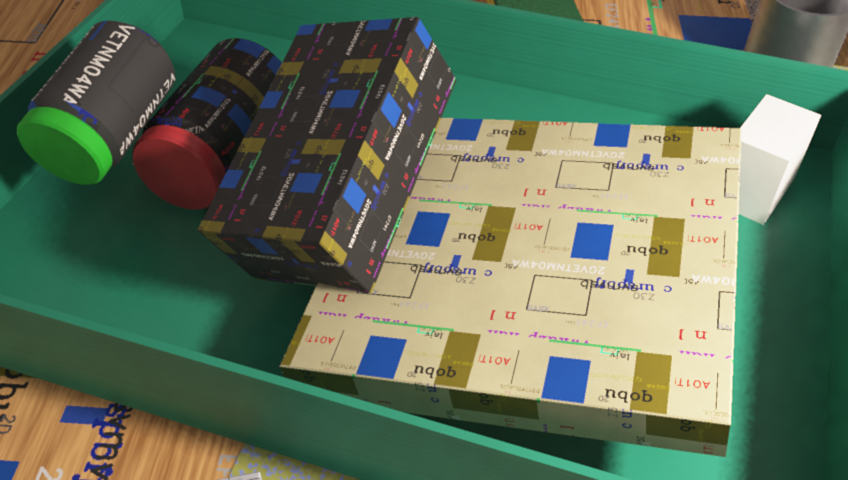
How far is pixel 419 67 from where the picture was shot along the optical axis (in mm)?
562

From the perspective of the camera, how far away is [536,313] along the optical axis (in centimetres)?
50.4

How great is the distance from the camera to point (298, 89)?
1.872 ft

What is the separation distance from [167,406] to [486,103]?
37.5 centimetres

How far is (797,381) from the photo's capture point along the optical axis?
55.9cm

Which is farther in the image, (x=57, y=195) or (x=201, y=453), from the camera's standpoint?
(x=57, y=195)

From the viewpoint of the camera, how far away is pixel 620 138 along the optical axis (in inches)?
23.61

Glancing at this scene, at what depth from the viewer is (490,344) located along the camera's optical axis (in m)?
0.494

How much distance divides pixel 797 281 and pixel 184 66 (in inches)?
21.10

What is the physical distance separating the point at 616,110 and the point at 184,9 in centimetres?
41.2

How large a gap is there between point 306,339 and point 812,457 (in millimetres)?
306

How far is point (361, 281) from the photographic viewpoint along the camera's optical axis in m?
0.526

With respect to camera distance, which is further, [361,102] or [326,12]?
[326,12]

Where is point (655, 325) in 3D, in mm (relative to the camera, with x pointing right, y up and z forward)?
(127, -47, 485)

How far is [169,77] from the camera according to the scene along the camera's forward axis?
2.090 ft

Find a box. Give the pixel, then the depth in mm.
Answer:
(332, 154), 524 mm

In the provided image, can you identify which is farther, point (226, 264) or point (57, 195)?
point (57, 195)

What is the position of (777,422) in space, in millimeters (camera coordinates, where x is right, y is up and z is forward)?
(215, -111, 538)
